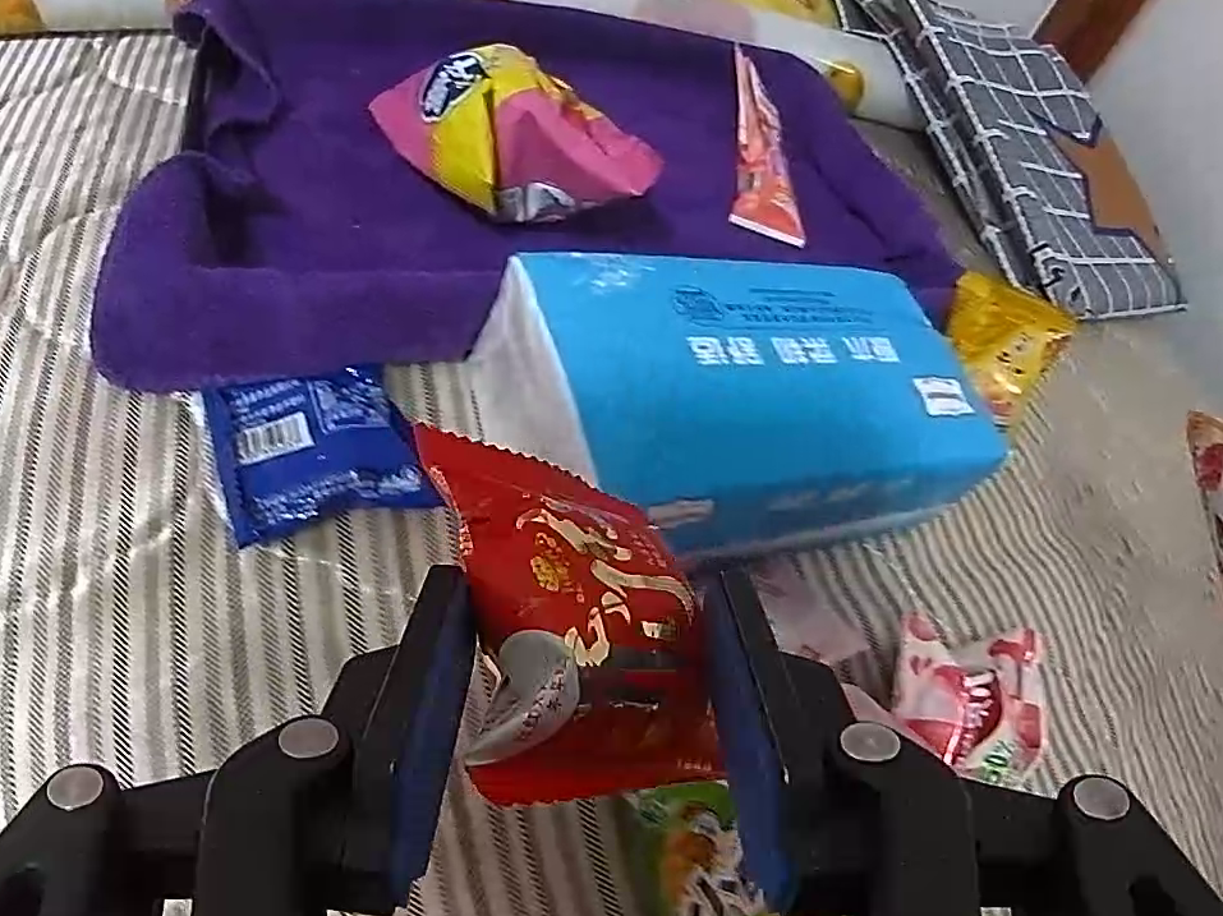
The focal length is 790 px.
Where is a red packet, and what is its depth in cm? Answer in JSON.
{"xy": [584, 608], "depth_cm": 10.4}
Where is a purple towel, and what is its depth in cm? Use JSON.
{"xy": [286, 245], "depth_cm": 26.1}
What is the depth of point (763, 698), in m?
0.082
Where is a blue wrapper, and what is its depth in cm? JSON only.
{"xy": [307, 447], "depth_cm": 20.5}
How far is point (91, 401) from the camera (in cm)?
20.5
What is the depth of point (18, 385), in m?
0.197
